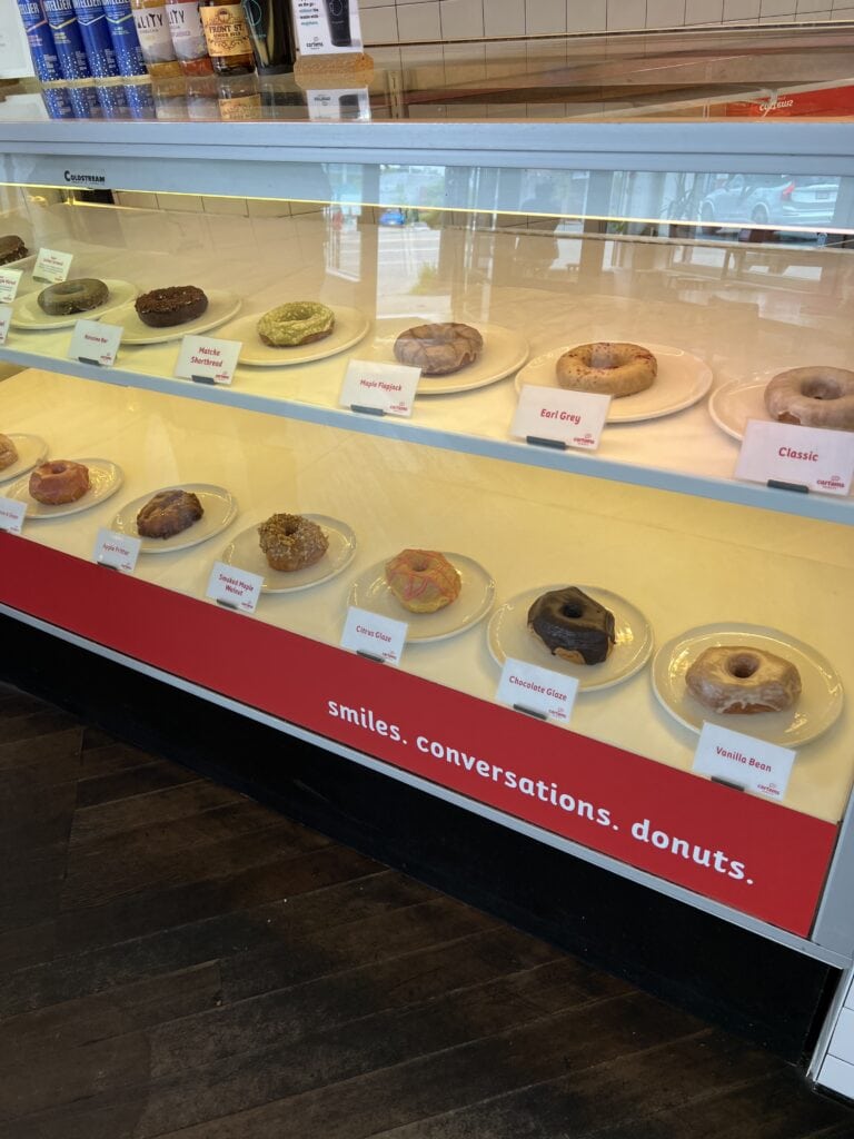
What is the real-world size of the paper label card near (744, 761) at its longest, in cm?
8.3cm.

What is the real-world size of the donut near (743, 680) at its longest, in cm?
10.3cm.

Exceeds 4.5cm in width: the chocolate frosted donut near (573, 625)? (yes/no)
Yes.

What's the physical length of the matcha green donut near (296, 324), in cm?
7.7cm.

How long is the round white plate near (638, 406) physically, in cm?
16.4cm.

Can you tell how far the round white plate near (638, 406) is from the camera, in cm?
97.7cm.

